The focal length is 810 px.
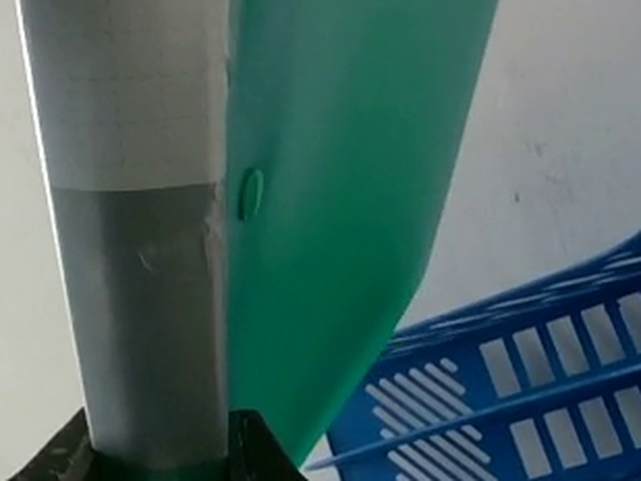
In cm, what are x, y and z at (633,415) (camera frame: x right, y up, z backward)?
(18.8, -10.7, -51.1)

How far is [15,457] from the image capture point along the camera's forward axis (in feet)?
1.89

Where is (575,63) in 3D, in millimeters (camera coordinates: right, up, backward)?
(145, 101, -506)

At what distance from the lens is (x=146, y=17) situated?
79 mm

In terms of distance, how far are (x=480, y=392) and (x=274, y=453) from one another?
43.3cm

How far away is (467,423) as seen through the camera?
52.5 cm

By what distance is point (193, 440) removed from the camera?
0.332ft

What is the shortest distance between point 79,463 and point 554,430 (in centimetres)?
45.7

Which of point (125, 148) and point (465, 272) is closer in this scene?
point (125, 148)

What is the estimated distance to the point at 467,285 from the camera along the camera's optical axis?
531mm

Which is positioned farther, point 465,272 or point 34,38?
point 465,272

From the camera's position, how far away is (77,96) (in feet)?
0.26

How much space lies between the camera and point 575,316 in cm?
52.6

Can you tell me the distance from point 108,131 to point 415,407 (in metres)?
0.47

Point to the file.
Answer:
(364, 98)

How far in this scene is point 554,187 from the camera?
0.52m

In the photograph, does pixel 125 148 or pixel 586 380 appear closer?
pixel 125 148
